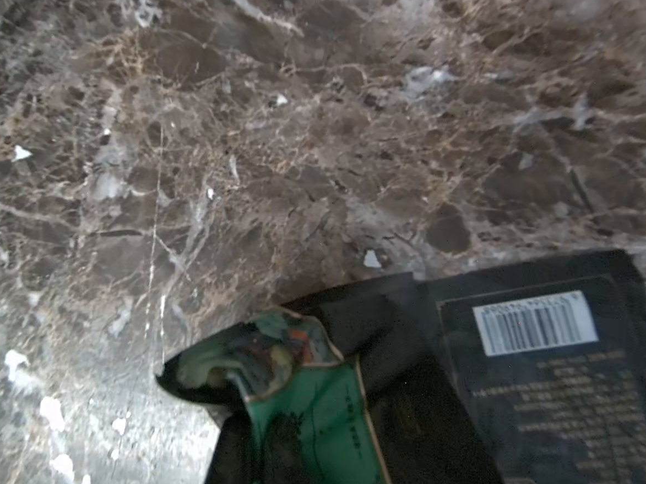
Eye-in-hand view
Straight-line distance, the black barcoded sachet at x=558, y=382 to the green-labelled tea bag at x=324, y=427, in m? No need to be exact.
Roughly 0.10 m
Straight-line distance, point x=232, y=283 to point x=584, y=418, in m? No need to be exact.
Roughly 0.13 m
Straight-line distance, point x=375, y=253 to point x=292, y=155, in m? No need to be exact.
Roughly 0.05 m
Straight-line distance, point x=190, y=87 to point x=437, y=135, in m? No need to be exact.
Roughly 0.10 m
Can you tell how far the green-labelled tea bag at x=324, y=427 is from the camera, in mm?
Roughly 95 mm
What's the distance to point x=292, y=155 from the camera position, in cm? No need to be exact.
Roughly 14 cm
